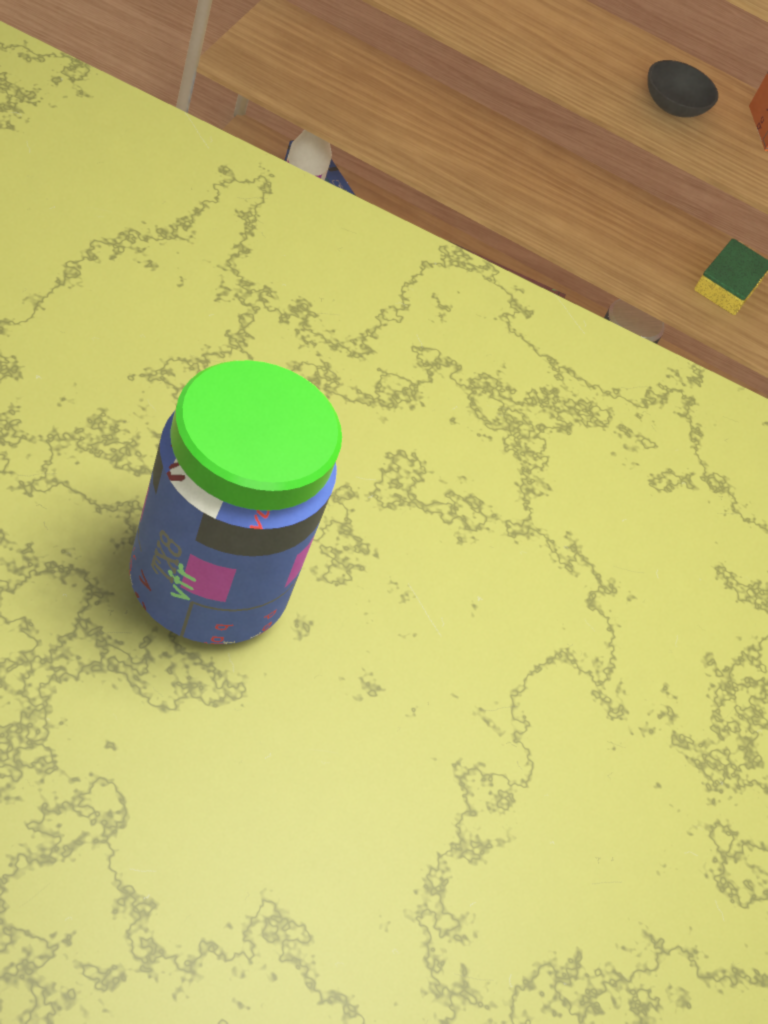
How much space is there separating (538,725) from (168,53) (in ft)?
5.873

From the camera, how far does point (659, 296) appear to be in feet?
6.105

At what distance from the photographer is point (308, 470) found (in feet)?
1.746

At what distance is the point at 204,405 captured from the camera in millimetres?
537

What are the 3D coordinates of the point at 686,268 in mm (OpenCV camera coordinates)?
(365, -294, 1907)

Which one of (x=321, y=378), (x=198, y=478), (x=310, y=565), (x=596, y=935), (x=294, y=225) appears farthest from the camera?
(x=294, y=225)

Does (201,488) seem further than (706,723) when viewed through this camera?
No

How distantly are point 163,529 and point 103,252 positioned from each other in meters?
0.202

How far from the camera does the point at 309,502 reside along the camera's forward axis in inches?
21.50

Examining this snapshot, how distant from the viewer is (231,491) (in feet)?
1.727

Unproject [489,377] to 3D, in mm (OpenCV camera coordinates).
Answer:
(49, -62, 728)

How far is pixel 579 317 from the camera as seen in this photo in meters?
0.770

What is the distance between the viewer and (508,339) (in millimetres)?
747

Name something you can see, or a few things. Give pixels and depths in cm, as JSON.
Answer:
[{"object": "jar", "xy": [234, 501], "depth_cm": 53.0}]

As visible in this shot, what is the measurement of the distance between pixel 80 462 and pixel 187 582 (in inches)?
3.82

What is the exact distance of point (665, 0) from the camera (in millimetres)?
2658

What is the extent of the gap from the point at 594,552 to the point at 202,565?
0.198 meters

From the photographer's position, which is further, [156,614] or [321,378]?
[321,378]
